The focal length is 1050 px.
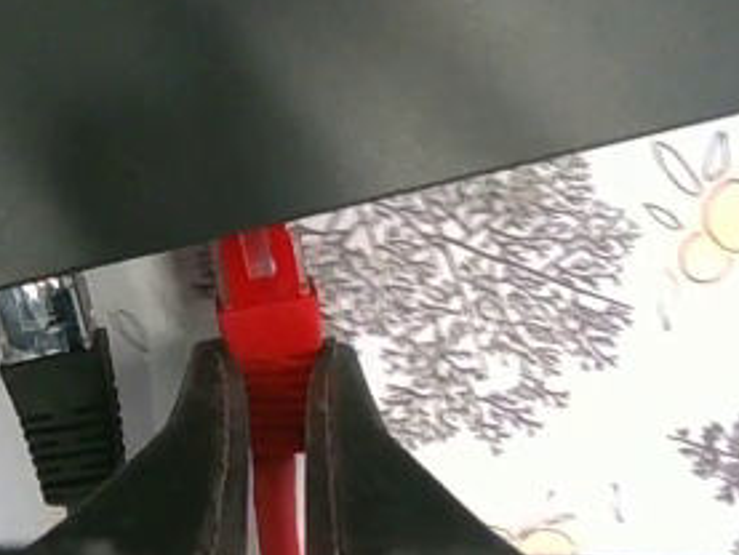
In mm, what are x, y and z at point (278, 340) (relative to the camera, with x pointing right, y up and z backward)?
(-11, -8, -131)

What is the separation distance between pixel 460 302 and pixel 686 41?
0.055m

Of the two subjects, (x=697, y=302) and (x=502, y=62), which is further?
(x=697, y=302)

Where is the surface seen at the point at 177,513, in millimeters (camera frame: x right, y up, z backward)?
(-16, -19, -86)

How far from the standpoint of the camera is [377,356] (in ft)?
0.509

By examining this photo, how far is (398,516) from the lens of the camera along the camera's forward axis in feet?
0.285

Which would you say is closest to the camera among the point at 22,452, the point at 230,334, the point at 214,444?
the point at 214,444

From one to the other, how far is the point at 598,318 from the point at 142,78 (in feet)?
0.267

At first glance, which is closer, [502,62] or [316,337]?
[502,62]

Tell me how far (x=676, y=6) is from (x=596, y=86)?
1.2 cm

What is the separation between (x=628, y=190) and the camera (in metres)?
0.154

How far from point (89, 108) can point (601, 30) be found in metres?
0.055

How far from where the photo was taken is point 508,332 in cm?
15.7

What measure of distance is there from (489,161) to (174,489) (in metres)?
0.049

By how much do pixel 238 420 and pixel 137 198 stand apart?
0.087 ft

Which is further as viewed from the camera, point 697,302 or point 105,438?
point 697,302

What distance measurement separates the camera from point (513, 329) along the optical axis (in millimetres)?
157

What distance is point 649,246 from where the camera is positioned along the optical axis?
157mm

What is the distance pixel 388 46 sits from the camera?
0.110m

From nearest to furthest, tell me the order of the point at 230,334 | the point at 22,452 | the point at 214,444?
the point at 214,444, the point at 230,334, the point at 22,452

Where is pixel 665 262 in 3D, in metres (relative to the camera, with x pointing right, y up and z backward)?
(0.043, 0.002, -0.158)

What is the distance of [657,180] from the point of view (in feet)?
0.506

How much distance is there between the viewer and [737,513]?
170 millimetres
